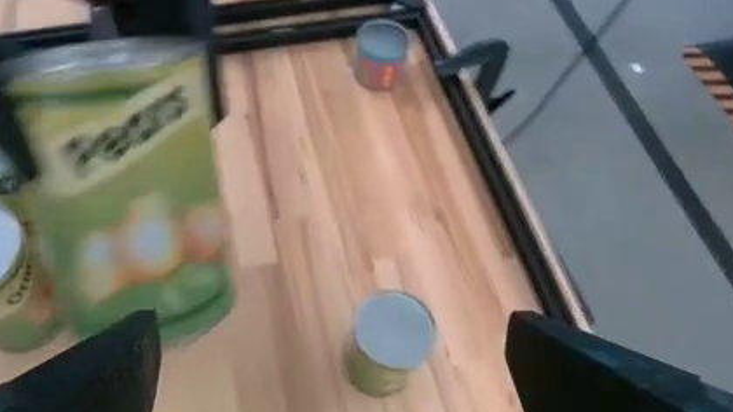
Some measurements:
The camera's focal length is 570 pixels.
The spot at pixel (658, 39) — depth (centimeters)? 216.5 centimeters
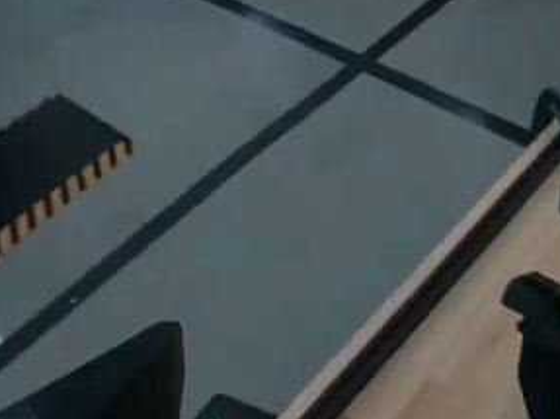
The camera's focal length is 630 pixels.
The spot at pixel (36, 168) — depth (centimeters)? 212.4 centimeters
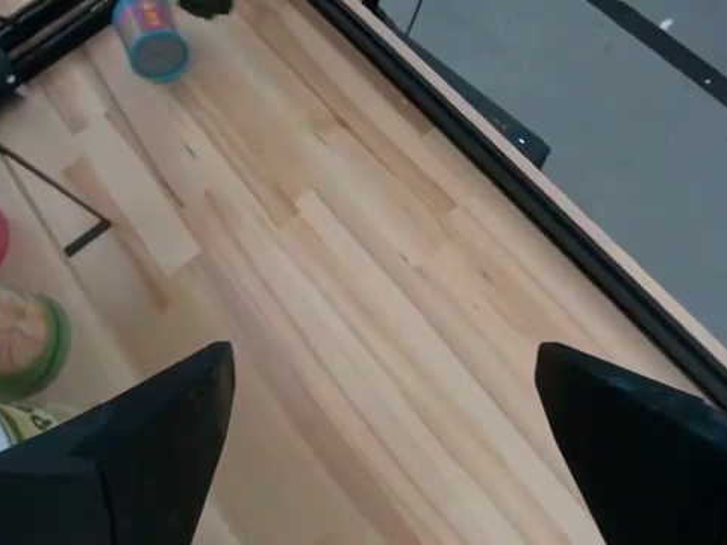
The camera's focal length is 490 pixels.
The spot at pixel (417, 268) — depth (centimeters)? 44.5 centimeters
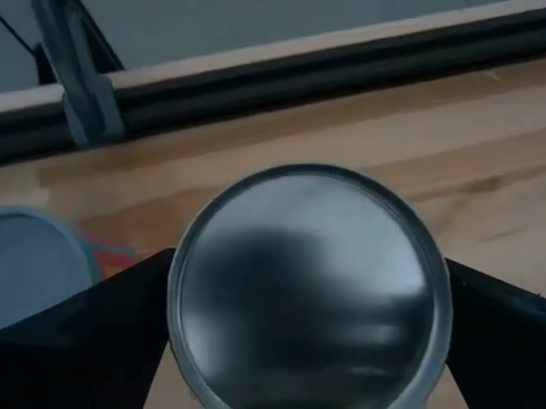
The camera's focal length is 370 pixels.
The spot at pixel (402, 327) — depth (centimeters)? 7.6 centimeters
